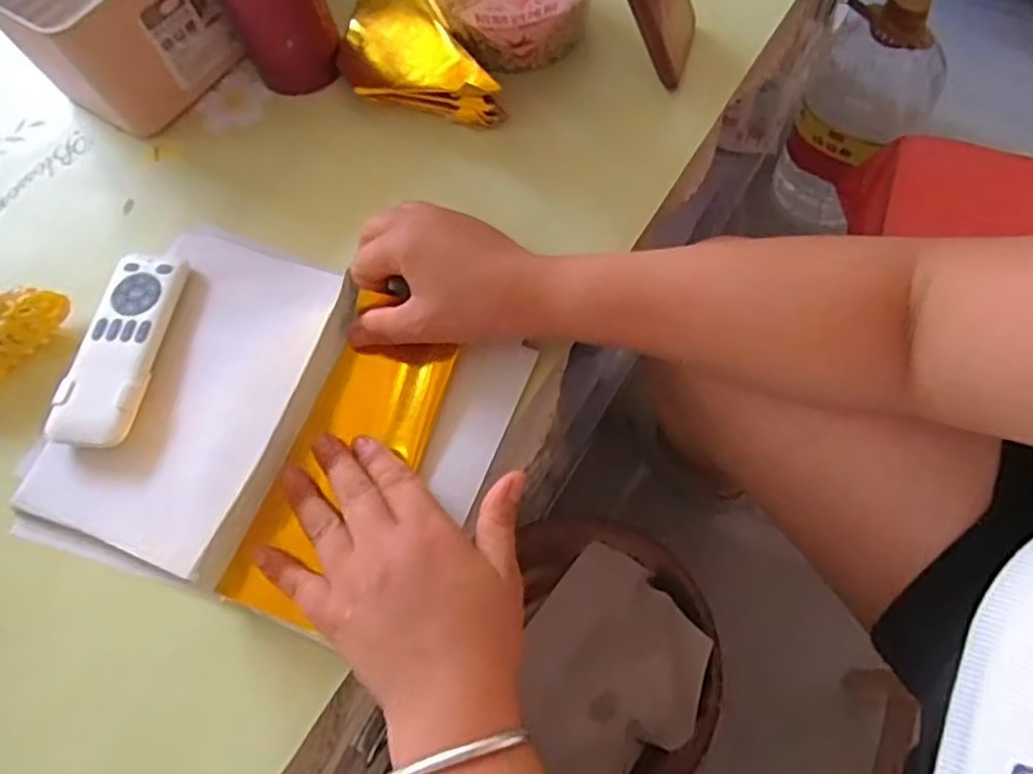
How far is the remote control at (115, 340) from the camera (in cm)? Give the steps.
Edges: (154, 258), (79, 448)
True size parallel to the image plane ≈ 12.4 cm
Size in pixels = √((154 − 79)² + (448 − 258)²) = 204 px
Focal length ≈ 710 px
Distance = focal length × true size ÷ size in pixels = 710 × 12.4 ÷ 204 = 43.2 cm
